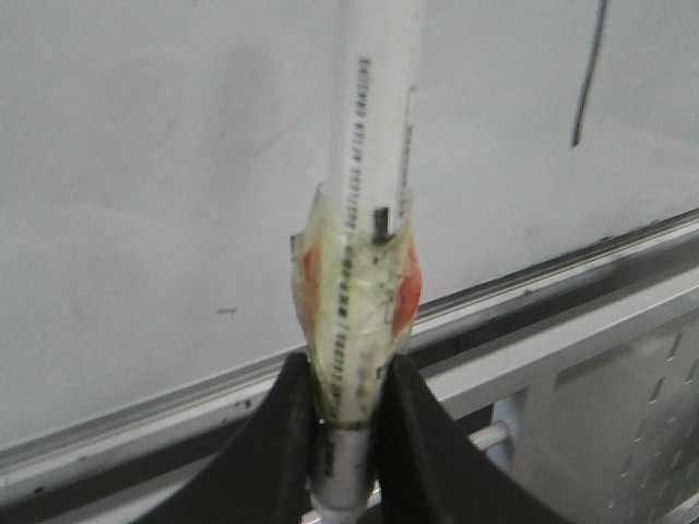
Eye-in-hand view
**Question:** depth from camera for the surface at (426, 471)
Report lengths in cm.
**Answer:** 7.3

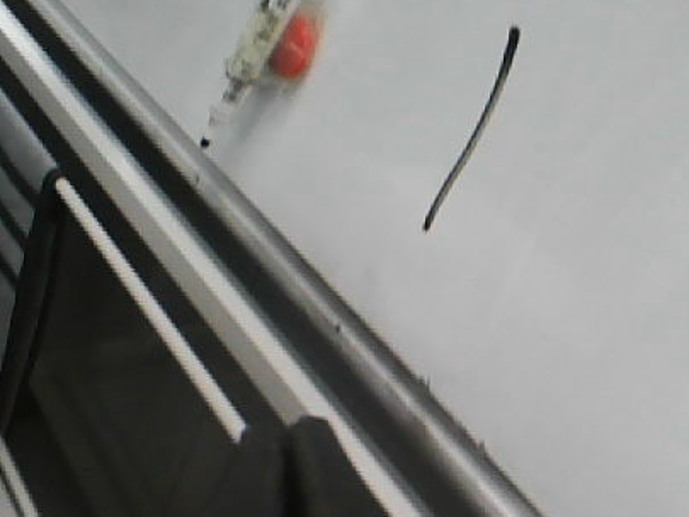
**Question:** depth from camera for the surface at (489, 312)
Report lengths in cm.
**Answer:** 31.2

